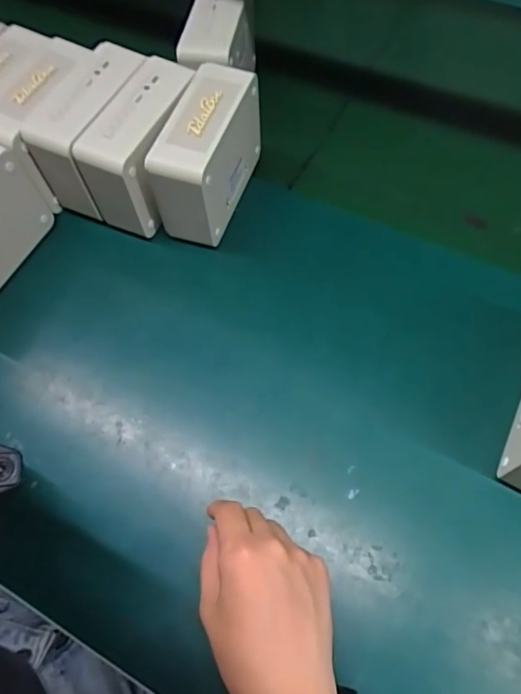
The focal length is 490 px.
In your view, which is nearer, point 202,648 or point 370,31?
point 202,648

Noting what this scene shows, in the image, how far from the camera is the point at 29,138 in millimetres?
439

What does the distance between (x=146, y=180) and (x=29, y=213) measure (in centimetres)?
13.0

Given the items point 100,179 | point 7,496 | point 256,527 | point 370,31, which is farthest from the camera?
point 370,31

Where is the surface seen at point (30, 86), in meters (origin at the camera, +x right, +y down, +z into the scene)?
(-0.213, -0.240, 0.457)

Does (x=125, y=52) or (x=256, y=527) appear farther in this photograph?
(x=125, y=52)

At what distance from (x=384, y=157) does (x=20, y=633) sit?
0.58 m

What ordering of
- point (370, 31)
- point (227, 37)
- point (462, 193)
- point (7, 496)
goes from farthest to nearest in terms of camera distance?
point (370, 31)
point (462, 193)
point (227, 37)
point (7, 496)

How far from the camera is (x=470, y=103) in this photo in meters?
0.58

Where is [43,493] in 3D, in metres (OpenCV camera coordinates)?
(-0.177, 0.120, 0.404)

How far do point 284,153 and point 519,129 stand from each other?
0.874 feet

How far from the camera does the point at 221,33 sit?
1.641 feet

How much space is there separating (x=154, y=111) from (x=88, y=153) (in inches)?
2.80

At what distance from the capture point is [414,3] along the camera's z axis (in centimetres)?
67.5

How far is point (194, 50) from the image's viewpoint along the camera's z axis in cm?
48.5

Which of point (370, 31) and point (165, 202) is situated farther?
point (370, 31)

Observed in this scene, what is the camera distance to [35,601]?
370 mm

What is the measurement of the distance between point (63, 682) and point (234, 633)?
0.701 ft

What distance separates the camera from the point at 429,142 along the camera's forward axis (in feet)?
1.84

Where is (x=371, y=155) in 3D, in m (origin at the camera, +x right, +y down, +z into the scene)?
(0.125, -0.215, 0.556)

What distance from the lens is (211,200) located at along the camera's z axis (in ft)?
1.47

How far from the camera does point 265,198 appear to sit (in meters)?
0.53

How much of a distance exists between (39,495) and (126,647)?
0.444ft
